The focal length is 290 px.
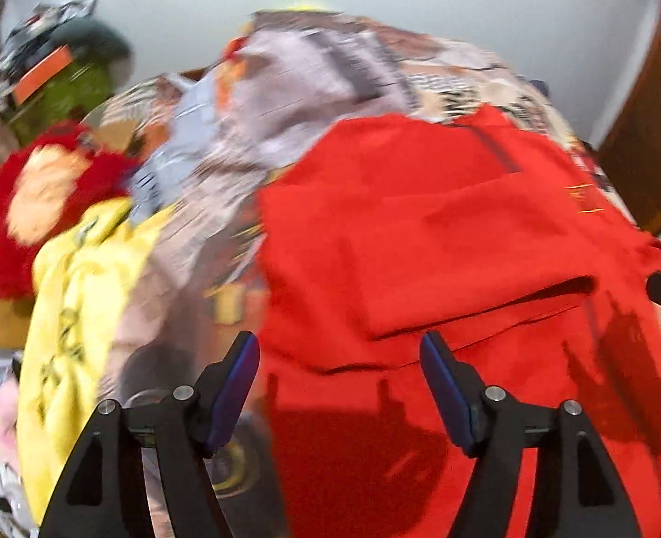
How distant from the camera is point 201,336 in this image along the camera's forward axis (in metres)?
0.219

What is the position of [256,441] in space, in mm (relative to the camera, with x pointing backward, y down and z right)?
(-162, 116, -50)

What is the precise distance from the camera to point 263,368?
7.65 inches

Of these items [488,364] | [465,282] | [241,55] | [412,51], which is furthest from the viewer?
[412,51]

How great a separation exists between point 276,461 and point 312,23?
1.963 feet

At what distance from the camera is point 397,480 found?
0.465 ft

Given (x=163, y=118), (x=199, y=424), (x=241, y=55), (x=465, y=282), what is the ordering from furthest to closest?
(x=163, y=118) > (x=241, y=55) > (x=465, y=282) > (x=199, y=424)

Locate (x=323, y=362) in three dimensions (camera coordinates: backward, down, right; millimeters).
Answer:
(-192, 65, -5)

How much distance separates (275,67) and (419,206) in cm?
26.3

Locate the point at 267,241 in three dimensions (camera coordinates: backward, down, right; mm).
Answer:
(-251, -24, -57)

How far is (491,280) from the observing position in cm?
20.5

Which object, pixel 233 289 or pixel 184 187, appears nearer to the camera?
pixel 233 289

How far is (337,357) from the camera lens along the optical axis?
19.2cm

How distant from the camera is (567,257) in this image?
0.204 m

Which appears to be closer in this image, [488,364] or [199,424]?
[199,424]

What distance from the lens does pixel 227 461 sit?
151 millimetres

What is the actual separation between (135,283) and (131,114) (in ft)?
2.209

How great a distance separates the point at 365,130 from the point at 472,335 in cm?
25.1

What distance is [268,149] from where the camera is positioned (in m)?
0.362

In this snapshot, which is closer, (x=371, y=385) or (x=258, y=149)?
(x=371, y=385)

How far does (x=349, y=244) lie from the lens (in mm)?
247

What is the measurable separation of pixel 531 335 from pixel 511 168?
0.190 meters

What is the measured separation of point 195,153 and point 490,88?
20.21 inches
